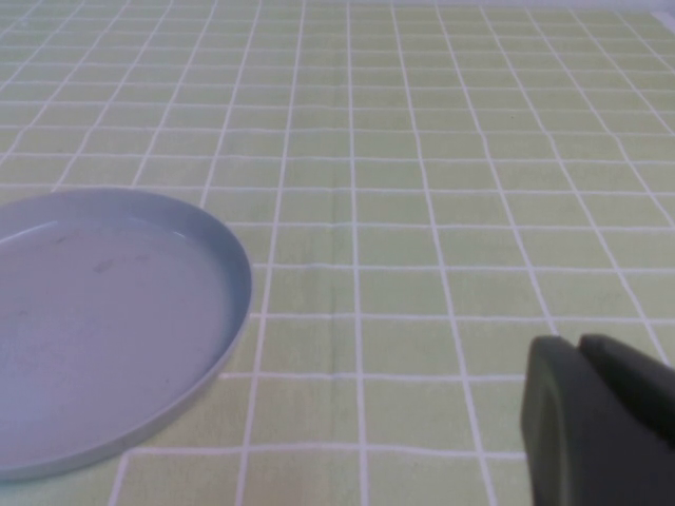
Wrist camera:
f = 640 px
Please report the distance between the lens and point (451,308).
About 34.5 cm.
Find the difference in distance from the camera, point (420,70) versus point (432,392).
About 29.8 cm.
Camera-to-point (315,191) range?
43.5 cm from the camera.
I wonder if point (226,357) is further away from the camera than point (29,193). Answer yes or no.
no
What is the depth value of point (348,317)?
Close to 33.8 cm.
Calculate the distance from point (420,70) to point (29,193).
My estimate is 35.6 cm.
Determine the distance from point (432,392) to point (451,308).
Estimated: 6.0 cm.
